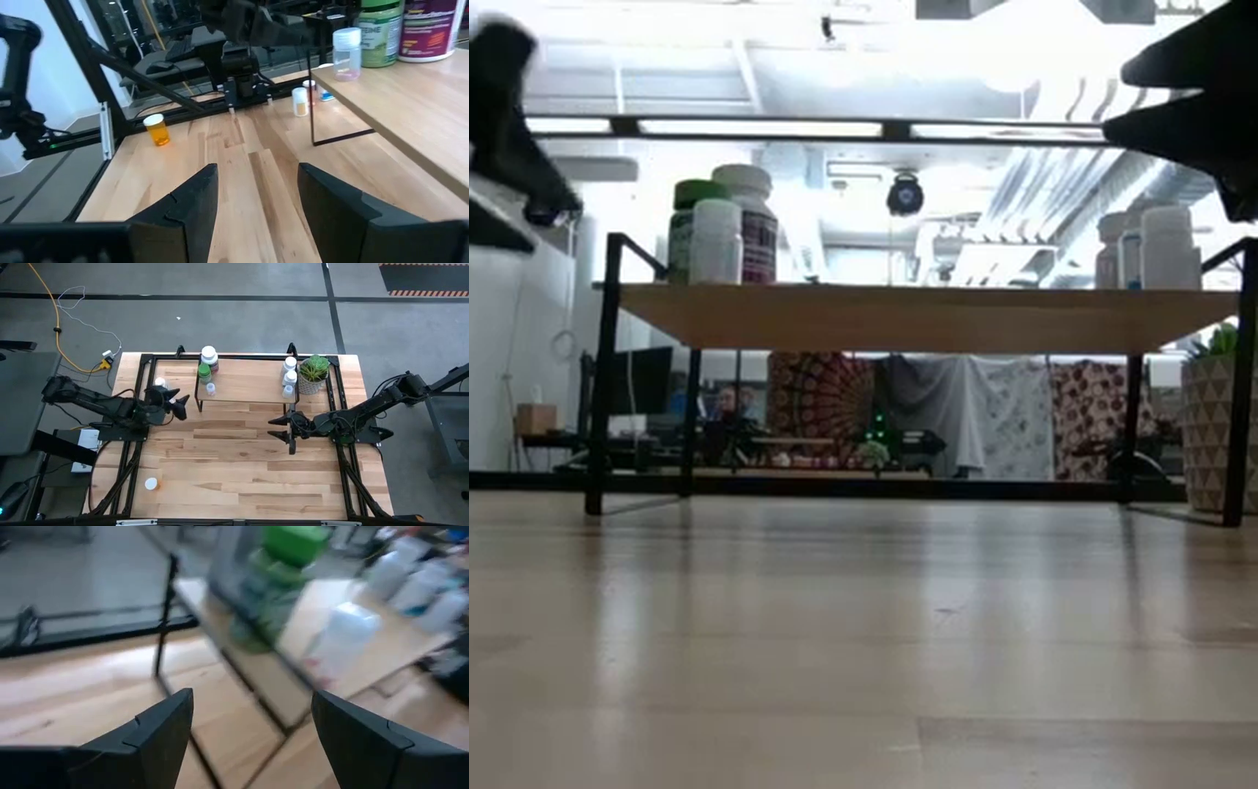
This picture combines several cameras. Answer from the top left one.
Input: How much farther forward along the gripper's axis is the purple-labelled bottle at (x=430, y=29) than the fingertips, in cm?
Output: Approx. 22.3 centimetres.
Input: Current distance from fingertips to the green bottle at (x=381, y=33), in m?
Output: My estimate: 0.297 metres.
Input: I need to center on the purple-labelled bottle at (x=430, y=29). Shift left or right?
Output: right
